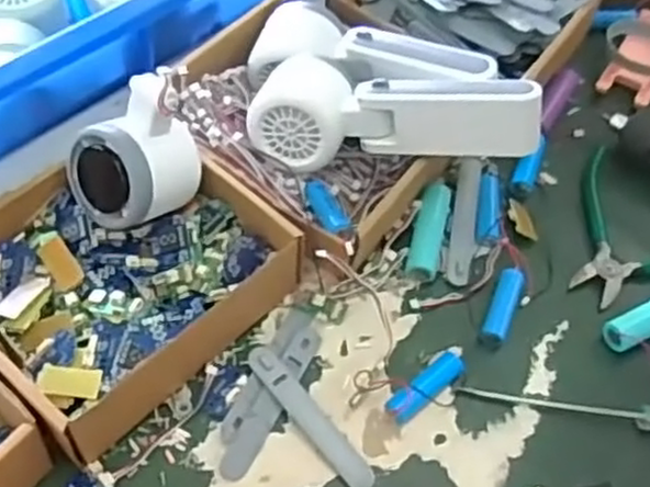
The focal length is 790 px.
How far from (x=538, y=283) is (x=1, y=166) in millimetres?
352

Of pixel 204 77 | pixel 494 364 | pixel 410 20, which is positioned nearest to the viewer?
pixel 494 364

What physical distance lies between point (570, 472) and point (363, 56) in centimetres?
27.1

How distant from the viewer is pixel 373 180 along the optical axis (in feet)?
1.653

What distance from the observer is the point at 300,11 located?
0.519 meters

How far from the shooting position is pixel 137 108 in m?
0.421

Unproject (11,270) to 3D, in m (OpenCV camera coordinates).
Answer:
(-0.175, 0.015, 0.435)

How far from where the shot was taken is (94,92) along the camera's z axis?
541 mm

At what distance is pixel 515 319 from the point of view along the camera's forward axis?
47.0 cm

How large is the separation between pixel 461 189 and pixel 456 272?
6.3 cm

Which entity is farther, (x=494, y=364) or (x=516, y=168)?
(x=516, y=168)

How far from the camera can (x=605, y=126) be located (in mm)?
549

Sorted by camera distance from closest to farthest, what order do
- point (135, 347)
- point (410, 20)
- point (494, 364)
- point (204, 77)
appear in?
point (135, 347), point (494, 364), point (204, 77), point (410, 20)

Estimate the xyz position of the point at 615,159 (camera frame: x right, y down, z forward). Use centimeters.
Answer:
(20.0, -5.8, 54.6)

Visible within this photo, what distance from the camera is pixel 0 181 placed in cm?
50.9

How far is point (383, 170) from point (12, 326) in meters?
0.245

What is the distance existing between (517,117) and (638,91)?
0.181 m

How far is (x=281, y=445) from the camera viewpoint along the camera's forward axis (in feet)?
1.373

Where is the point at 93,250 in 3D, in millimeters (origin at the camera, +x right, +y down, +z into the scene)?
(-129, 4, 435)

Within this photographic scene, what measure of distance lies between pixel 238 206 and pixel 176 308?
0.236 ft

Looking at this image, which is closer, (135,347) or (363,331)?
(135,347)

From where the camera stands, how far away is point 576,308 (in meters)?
0.481
